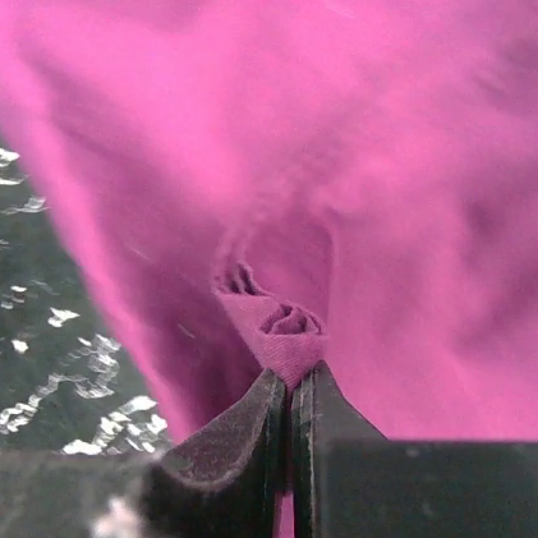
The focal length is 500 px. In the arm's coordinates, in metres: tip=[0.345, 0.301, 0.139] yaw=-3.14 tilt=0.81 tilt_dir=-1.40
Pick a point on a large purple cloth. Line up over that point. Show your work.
Large purple cloth: pixel (461, 201)
Going straight down, the gripper lands at: (331, 332)
Offset right in the image ≈ 0.057 m
Offset up in the image ≈ 0.059 m
Image right, in the arm's axes = (cos(yaw), sin(yaw)) = (cos(-3.14), sin(-3.14)) = (-1.000, -0.002)
Image up, in the arm's axes = (-sin(yaw), cos(yaw)) = (0.002, -1.000)
Move = offset right × image right + offset up × image up = 0.057 × (-1.000, -0.002) + 0.059 × (0.002, -1.000) = (-0.057, -0.059) m
Target = tip + move = (0.345, 0.301) + (-0.057, -0.059) = (0.288, 0.242) m
Length of the move = √((-0.057)² + (-0.059)²) = 0.082 m
Lined up before moving (within 0.02 m)? 0.082 ≥ 0.02, so no
